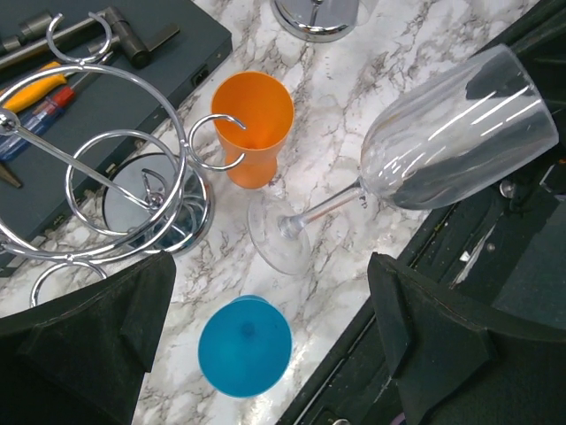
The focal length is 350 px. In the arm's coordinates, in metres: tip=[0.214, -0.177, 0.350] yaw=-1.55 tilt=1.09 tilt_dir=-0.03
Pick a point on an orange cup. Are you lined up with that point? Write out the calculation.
Orange cup: pixel (250, 96)
Where the gripper would land, going straight down: (256, 283)
Gap right in the image ≈ -0.013 m
Gap up in the image ≈ 0.196 m
Image right, in the arm's axes = (cos(yaw), sin(yaw)) = (cos(-1.55), sin(-1.55)) = (0.021, -1.000)
Image up, in the arm's axes = (-sin(yaw), cos(yaw)) = (1.000, 0.021)
Move = gap right × image right + gap up × image up = -0.013 × (0.021, -1.000) + 0.196 × (1.000, 0.021) = (0.196, 0.017) m
Target = tip + move = (0.214, -0.177) + (0.196, 0.017) = (0.410, -0.160) m
Length of the move = √(0.196² + 0.017²) = 0.197 m
Lined up (within 0.02 m)? 0.197 ≥ 0.02, so no
